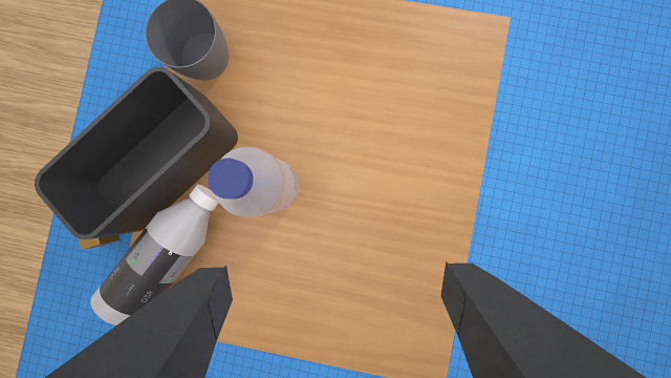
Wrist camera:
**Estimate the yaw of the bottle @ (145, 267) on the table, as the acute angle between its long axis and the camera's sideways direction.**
approx. 52°

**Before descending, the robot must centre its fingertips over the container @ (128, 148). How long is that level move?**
approx. 22.5 cm

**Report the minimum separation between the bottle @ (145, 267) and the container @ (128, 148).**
approx. 0.8 cm

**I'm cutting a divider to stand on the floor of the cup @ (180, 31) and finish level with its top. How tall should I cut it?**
approx. 5.7 cm

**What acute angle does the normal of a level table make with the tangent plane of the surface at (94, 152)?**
approx. 0°

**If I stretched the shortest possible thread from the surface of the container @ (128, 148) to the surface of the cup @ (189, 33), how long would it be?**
approx. 0.7 cm

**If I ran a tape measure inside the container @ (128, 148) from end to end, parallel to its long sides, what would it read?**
approx. 16.6 cm

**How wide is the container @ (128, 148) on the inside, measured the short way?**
approx. 7.6 cm

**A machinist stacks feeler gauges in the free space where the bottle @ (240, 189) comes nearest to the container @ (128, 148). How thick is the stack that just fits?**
approx. 3.6 cm

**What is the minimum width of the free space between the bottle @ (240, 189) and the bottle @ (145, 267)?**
approx. 2.6 cm

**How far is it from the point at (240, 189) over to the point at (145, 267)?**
approx. 17.2 cm

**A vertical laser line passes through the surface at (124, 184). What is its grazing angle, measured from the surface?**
approx. 90°

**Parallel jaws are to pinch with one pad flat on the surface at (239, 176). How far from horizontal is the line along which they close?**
approx. 90°

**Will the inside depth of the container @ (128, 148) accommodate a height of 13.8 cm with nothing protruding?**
nope

